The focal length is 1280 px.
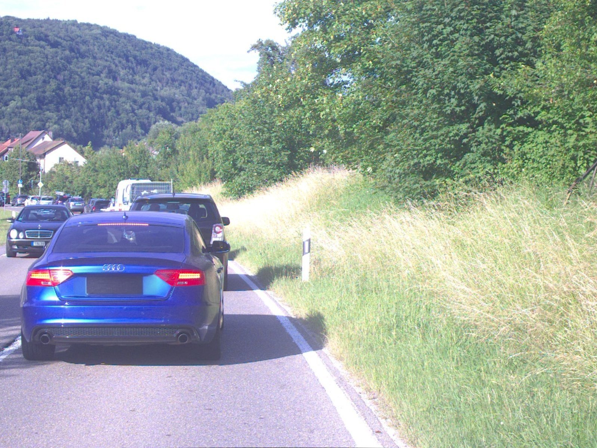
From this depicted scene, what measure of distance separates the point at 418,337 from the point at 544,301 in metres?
1.60

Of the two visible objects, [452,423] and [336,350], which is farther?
[336,350]

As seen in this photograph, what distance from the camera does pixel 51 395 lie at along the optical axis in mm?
10237

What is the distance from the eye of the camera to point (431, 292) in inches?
691

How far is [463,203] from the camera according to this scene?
24.3m

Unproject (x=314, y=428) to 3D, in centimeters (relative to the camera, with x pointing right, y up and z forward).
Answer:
(11, -135, 852)

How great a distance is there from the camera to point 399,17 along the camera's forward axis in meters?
34.1

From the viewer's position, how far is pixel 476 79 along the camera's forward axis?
27.6 m

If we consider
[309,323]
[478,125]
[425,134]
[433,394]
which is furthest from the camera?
[425,134]

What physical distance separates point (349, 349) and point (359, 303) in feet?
10.7

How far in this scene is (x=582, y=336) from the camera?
385 inches

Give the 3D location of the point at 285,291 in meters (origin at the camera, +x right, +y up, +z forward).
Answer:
(-0.21, -1.10, 21.01)

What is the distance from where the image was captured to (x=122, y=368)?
1128 centimetres

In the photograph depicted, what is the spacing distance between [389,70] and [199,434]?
2743 centimetres

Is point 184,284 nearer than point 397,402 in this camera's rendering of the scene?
No

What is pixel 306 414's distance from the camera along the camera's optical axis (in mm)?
9018

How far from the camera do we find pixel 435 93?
30.6 m

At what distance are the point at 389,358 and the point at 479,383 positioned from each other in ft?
7.03

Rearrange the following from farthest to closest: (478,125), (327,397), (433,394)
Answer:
(478,125)
(327,397)
(433,394)

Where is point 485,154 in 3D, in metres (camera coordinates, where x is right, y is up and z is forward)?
(4.23, 1.55, 29.02)

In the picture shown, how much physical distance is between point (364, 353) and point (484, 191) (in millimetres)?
17783

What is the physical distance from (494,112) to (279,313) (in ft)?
40.6

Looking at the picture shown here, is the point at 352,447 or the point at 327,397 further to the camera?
the point at 327,397
